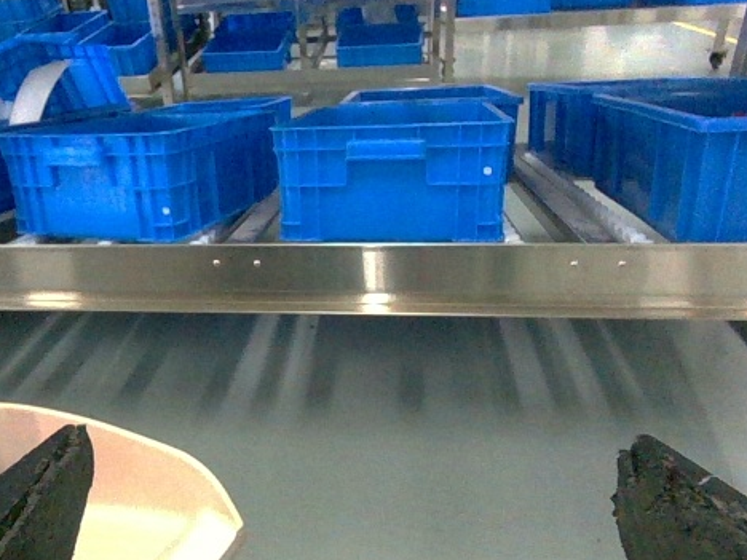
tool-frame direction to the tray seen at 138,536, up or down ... Down.
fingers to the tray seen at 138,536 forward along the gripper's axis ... 10.6 cm.
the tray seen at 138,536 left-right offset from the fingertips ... Left by 7.5 cm.
